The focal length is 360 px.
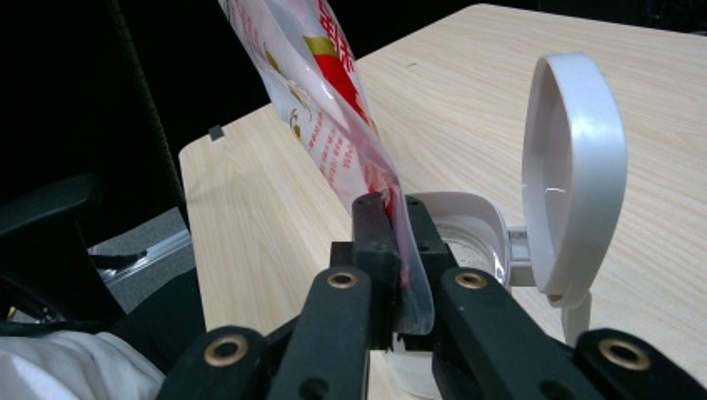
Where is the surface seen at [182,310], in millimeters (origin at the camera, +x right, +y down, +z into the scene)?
(-199, 130, 421)

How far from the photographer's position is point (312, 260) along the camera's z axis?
325mm

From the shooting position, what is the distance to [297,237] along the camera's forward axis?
1.160ft

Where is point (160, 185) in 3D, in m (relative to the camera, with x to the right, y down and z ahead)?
(-0.690, -0.050, 1.297)

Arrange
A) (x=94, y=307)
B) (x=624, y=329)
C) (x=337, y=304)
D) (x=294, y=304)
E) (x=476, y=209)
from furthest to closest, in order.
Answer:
(x=94, y=307) > (x=294, y=304) > (x=624, y=329) > (x=476, y=209) > (x=337, y=304)

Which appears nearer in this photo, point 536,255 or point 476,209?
point 536,255

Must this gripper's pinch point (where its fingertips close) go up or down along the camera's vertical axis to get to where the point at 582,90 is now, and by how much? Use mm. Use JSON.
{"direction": "up", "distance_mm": 37}

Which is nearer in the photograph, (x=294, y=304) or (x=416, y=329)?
(x=416, y=329)

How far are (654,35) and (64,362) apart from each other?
0.688 m

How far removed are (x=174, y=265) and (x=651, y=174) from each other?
4.525 ft

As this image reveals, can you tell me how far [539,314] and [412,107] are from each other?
30.4cm

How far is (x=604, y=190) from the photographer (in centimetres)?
9.1

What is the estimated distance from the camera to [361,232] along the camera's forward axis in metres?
0.088

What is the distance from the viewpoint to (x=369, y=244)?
0.269 feet

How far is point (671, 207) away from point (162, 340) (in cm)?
47.9

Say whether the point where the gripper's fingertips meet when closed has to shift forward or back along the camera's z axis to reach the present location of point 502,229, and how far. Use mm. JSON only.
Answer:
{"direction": "forward", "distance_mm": 56}

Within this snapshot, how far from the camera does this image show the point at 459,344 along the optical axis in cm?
6.3

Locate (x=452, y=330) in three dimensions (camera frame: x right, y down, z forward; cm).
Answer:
(1.8, 2.4, 6.6)

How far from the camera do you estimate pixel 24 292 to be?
0.437 m

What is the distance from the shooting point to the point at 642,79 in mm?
374

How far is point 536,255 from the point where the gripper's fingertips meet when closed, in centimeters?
7.7

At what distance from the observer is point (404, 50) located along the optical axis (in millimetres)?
601

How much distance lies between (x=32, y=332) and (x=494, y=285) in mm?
500

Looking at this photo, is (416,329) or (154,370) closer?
(416,329)

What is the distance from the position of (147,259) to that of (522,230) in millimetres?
1495

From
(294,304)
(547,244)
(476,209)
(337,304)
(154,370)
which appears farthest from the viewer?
(154,370)

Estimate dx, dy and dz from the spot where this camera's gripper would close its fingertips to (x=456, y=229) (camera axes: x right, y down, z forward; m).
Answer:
(0.046, 0.009, 0.081)
